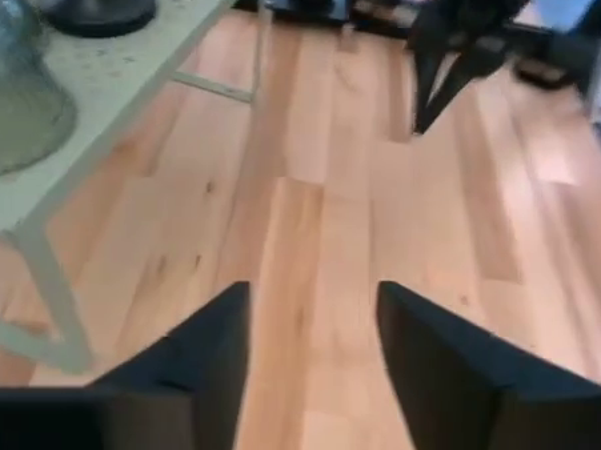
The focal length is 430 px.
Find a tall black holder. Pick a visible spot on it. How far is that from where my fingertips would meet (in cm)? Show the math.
Where the fingertips would meet: at (317, 304), depth ≈ 11.0 cm
Tall black holder: at (92, 11), depth ≈ 24.2 cm
Ahead = object depth - fingertip depth = 24.2 - 11.0 = 13.2 cm
Right of the fingertips ≈ -11.5 cm
Down from the fingertips ≈ -14.3 cm
Distance = sqrt(ahead^2 + right^2 + down^2) = sqrt(13.2^2 + (-11.5)^2 + (-14.3)^2) = 22.6 cm
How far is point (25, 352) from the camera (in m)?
0.290
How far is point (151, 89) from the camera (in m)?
0.233
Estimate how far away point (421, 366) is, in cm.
8.1
